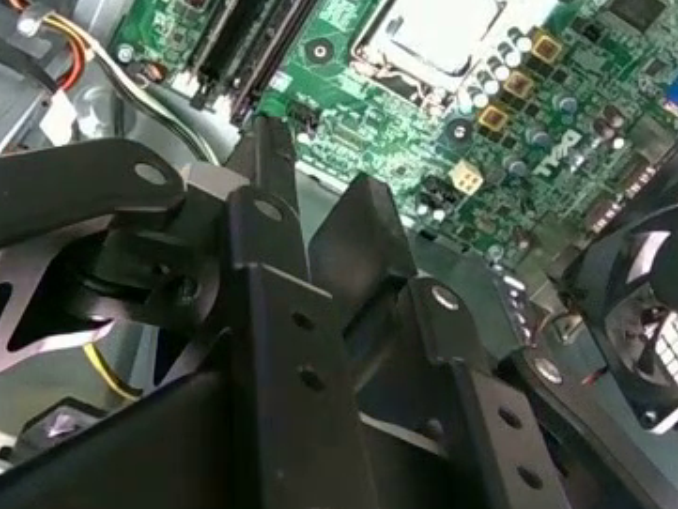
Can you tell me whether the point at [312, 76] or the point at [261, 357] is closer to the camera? The point at [261, 357]
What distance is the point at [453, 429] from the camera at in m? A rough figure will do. Roughly 0.10 metres
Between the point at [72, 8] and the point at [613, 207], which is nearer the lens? The point at [72, 8]
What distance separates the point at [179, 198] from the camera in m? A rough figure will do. Roughly 0.11 metres
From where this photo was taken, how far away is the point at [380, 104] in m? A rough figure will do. Roughly 0.34 metres
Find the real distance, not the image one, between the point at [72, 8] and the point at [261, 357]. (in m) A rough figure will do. Roughly 0.28 metres
